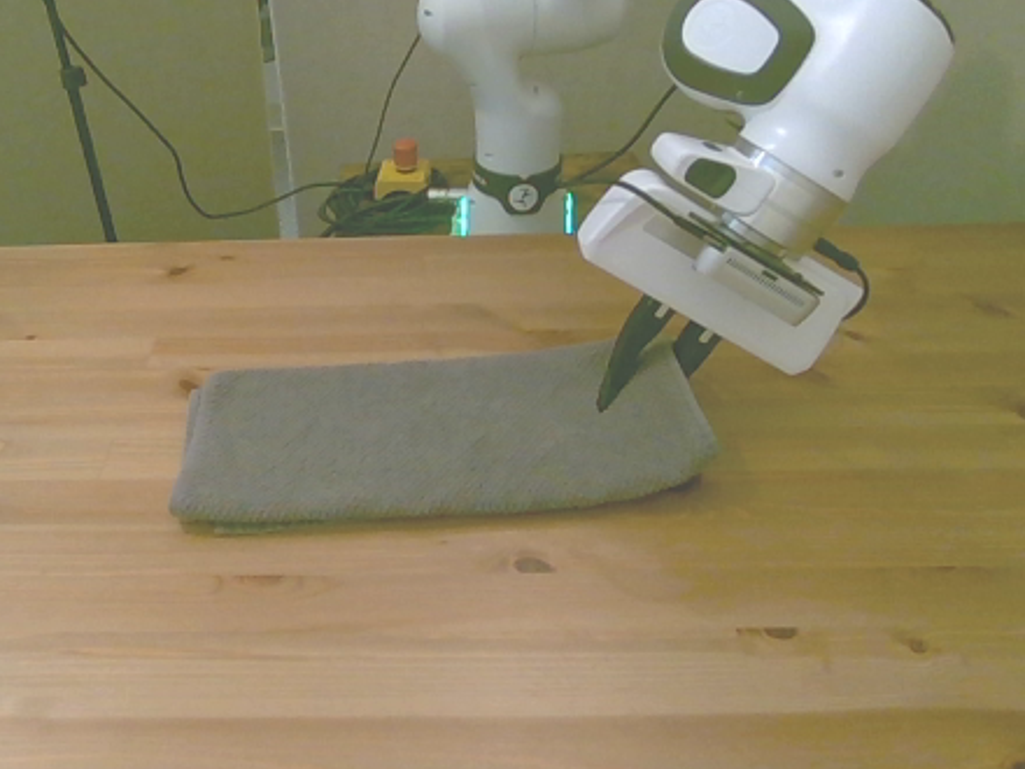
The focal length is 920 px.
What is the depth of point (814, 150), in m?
0.594
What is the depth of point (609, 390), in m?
0.696
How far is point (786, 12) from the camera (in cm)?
59.8
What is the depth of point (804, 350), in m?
0.667
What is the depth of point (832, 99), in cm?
58.4
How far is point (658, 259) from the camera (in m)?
0.649
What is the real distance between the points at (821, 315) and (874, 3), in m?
0.213
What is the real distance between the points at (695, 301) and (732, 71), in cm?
16.1
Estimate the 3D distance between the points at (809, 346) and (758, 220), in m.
0.118
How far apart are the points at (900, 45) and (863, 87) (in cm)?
3.1
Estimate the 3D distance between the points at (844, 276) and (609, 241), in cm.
17.5
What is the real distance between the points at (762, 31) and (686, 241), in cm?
14.6
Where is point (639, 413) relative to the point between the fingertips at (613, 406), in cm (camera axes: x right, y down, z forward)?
1.7, 0.4, -1.1
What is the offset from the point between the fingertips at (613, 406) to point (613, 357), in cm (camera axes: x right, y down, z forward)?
-0.4, -3.9, -1.6
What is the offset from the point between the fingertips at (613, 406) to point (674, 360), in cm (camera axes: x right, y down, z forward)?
3.8, -3.8, -2.8
